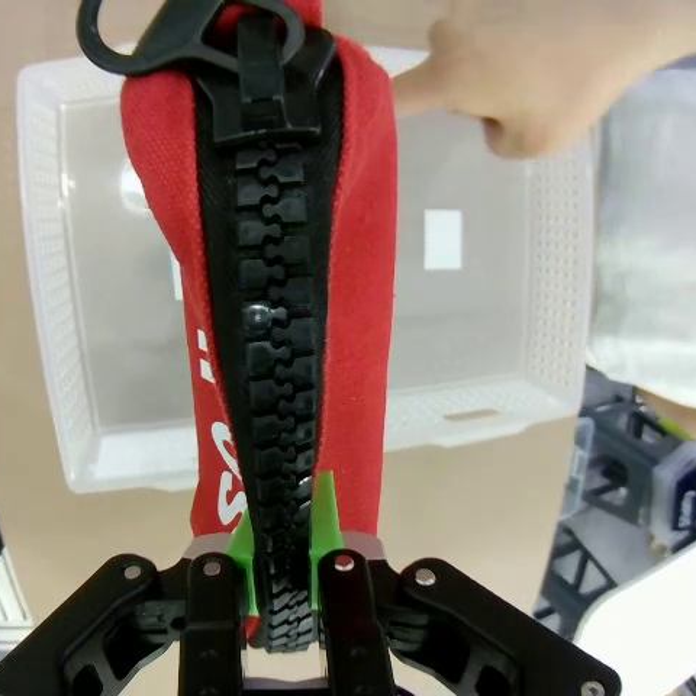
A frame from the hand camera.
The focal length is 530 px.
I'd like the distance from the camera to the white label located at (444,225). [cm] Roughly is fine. Around 42cm.
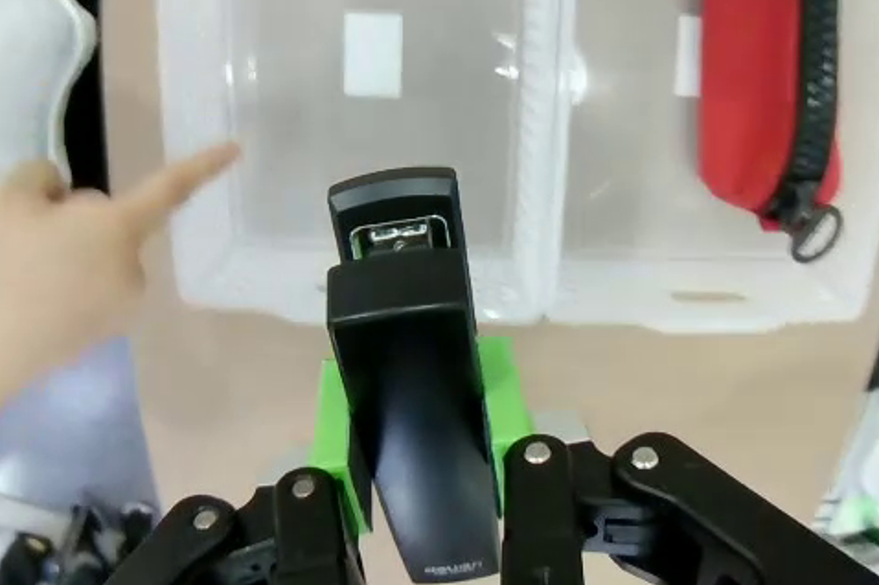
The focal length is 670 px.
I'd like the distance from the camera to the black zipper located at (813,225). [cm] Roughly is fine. Around 33cm.
